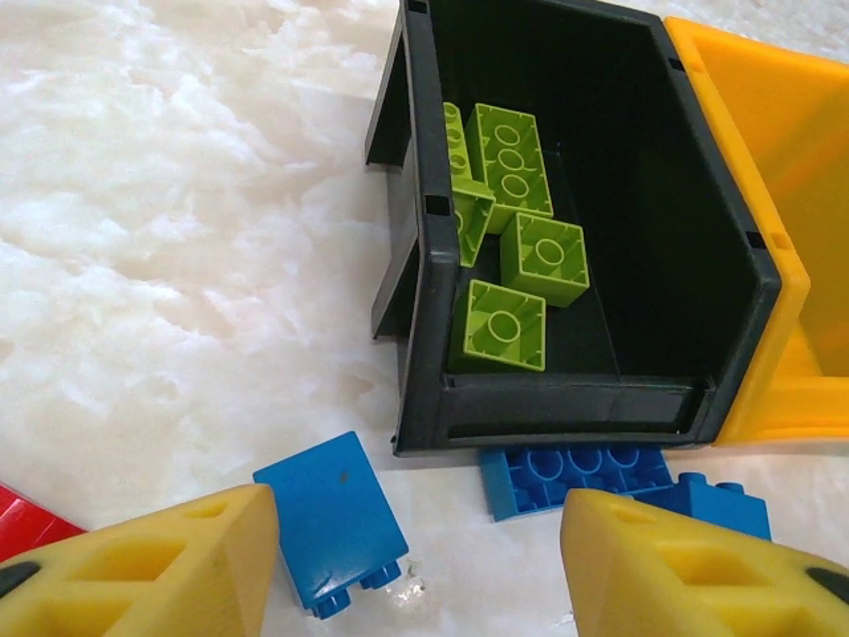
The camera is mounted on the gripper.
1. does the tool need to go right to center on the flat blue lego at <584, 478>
yes
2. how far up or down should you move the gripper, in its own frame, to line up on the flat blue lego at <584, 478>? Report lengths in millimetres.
59 millimetres down
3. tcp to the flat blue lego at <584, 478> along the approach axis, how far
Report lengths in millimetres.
approx. 73 millimetres
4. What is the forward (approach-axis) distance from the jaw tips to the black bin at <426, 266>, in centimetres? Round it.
approx. 6 centimetres
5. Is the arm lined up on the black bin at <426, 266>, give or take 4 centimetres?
yes
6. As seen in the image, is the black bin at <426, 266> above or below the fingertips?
above
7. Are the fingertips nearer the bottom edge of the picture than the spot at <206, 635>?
no
